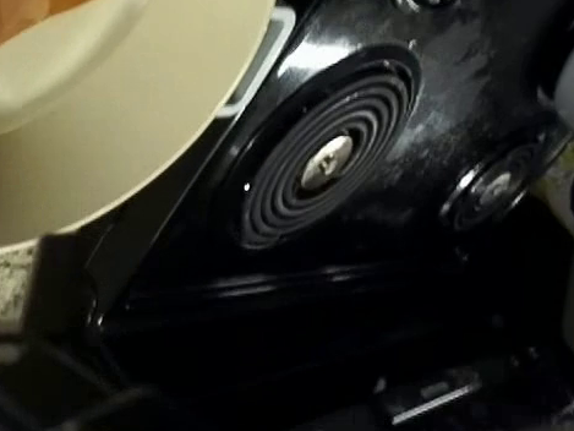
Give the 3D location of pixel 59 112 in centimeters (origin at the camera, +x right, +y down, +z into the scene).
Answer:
(-13.9, -6.3, 53.2)

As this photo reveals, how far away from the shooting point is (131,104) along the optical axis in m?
0.53

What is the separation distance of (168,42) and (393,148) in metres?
0.37

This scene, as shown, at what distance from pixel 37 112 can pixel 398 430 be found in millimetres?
481

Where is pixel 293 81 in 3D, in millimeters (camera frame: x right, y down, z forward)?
(3, -98, 656)

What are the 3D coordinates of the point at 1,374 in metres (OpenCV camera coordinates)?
(-0.035, 0.020, 0.108)

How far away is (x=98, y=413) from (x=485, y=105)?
874mm

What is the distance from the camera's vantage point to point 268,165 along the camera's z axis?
713 mm

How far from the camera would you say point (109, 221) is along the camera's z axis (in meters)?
0.68

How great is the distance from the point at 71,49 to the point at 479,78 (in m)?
0.47

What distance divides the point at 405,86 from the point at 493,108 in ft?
0.68

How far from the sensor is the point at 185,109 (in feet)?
1.71

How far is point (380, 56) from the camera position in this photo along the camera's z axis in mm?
715

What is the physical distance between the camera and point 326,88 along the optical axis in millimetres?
693

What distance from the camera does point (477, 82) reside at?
879 mm

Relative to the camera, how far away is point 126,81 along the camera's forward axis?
1.749 ft

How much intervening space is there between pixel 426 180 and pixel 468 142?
0.06m

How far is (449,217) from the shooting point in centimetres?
109.2
